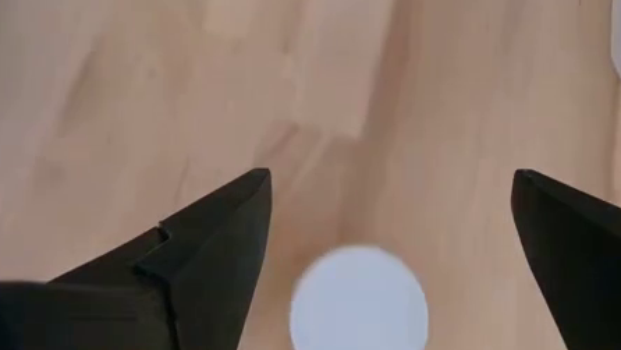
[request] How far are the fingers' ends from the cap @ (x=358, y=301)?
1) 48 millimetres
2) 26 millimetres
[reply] 1
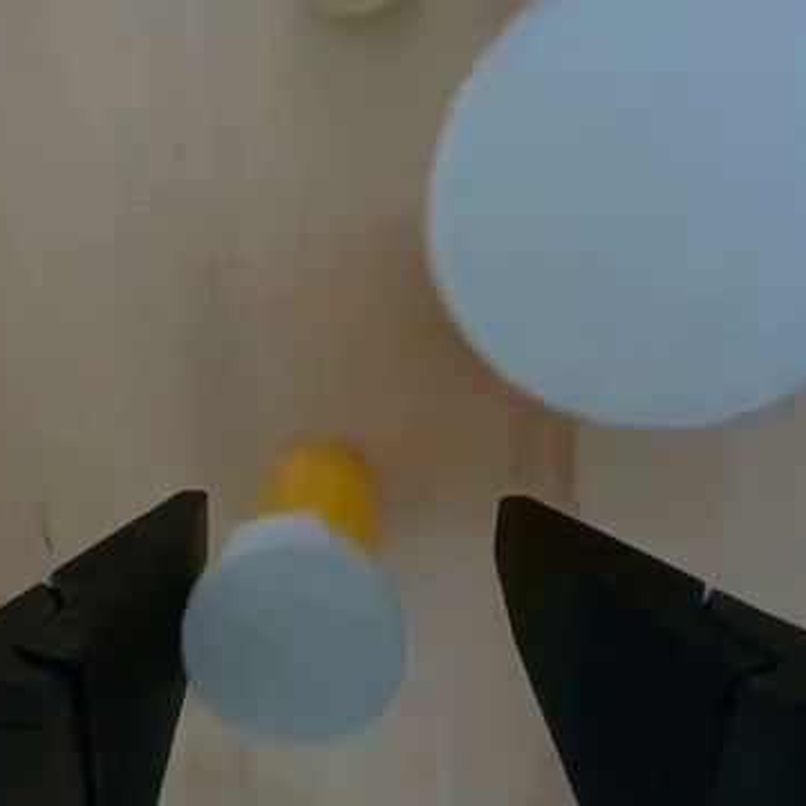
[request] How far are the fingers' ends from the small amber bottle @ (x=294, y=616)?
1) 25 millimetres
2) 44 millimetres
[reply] 1
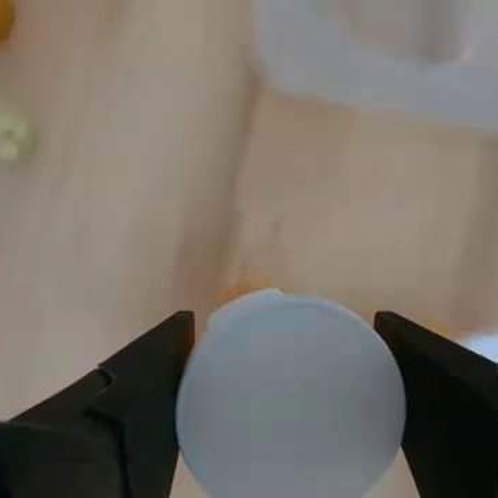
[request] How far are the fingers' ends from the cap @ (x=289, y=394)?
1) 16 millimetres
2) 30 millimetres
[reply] 2
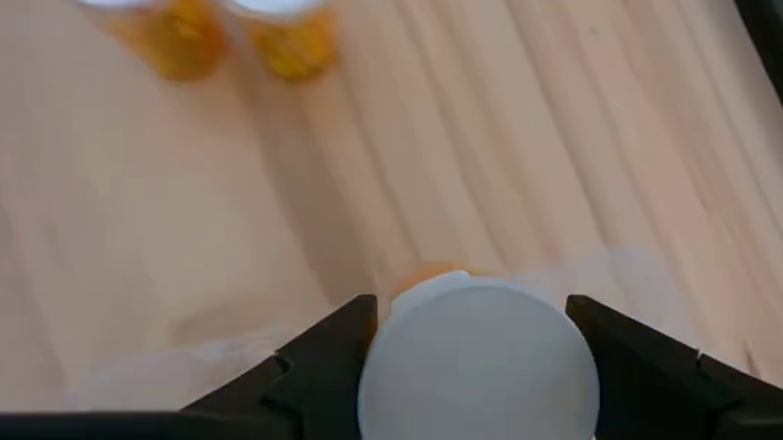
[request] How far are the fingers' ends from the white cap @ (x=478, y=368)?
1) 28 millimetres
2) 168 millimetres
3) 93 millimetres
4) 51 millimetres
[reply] 1
